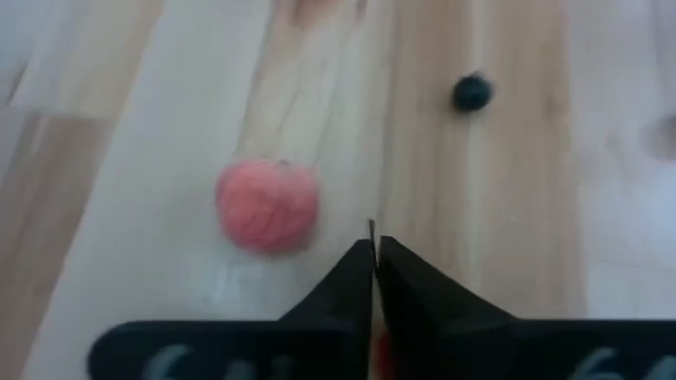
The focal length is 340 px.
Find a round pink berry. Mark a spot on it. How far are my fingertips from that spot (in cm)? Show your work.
Where the fingertips would meet: pixel (373, 253), depth ≈ 11.0 cm
Round pink berry: pixel (267, 204), depth ≈ 9.6 cm
Forward = object depth - fingertip depth = 9.6 - 11.0 = -1.4 cm
Right of the fingertips ≈ -3.1 cm
Down from the fingertips ≈ -1.6 cm
Straight-line distance = √(forward² + right² + down²) = √((-1.4)² + (-3.1)² + (-1.6)²) = 3.8 cm
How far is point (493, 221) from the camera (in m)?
0.125
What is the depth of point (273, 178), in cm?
9.9
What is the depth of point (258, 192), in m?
0.096
